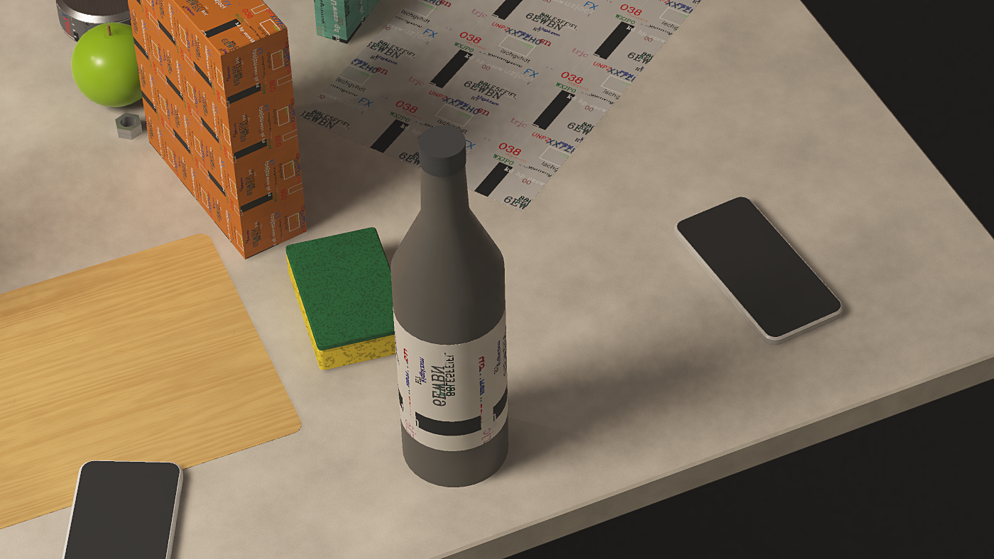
**camera to the nut at (x=127, y=122) distance pls
Measure in meters.**
2.19 m

**I'd like to know the distance between the phone at (x=758, y=270) and the nut at (x=127, y=122). Measure in meters.**
0.52 m

**Depth of the sponge at (x=344, y=296) from the viewer? Measure in meters.**
2.02 m

**Camera distance of the point at (x=319, y=394)? Measure in meters.**
2.00 m

**Where along the depth axis is the phone at (x=758, y=270), counting from the camera? Measure in meters.**
2.06 m

